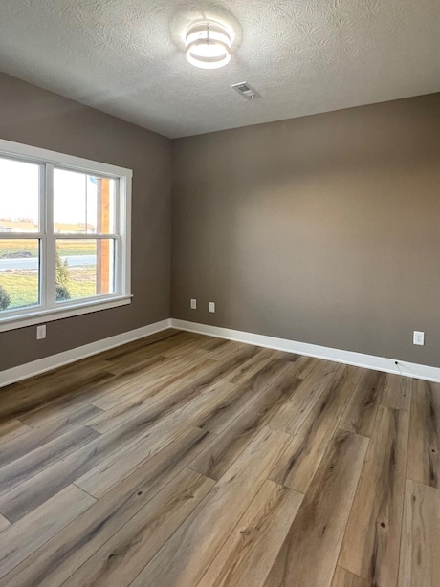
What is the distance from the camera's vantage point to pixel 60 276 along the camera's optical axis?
3.31 metres

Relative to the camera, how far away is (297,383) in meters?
2.97

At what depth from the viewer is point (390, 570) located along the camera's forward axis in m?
1.45

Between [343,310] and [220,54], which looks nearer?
[220,54]

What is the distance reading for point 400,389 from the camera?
2871 millimetres

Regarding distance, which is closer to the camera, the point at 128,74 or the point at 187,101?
the point at 128,74

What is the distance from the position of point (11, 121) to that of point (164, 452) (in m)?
2.81

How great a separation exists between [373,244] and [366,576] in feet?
8.19

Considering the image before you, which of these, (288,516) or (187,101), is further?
(187,101)

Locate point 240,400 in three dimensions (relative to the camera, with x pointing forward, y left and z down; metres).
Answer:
(2.71, -0.17, 0.80)

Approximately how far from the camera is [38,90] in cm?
273

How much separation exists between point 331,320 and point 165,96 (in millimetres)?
2758

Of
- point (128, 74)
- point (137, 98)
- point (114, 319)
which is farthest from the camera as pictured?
point (114, 319)

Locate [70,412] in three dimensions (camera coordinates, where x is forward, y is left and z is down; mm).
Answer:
(2552, 1076, 827)

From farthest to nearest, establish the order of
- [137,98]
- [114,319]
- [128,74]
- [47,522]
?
1. [114,319]
2. [137,98]
3. [128,74]
4. [47,522]

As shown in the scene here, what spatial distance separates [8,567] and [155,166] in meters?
3.70

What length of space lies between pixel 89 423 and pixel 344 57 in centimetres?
314

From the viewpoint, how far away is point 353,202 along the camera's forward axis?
316cm

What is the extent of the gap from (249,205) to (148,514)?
3011 mm

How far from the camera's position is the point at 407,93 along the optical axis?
8.70 feet

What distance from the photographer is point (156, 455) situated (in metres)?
2.10

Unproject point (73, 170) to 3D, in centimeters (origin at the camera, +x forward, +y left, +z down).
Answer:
(323, 149, -127)

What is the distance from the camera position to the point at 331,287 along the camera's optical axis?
341 centimetres
